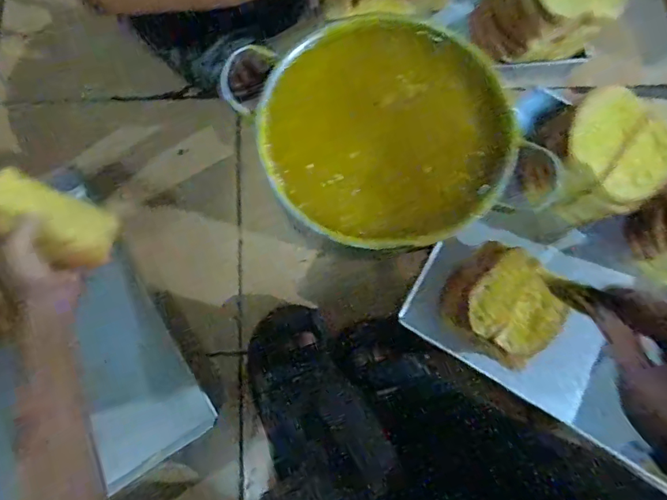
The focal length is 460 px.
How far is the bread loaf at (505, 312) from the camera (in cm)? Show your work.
Endpoints: (463, 261), (551, 342)
Physical size: about 16.4 cm
Size in the image = sqrt((551 - 463)^2 + (342 - 261)^2) = 120 px
Depth = focal length * physical size / size in the image = 460 * 16.4 / 120 = 62.9 cm
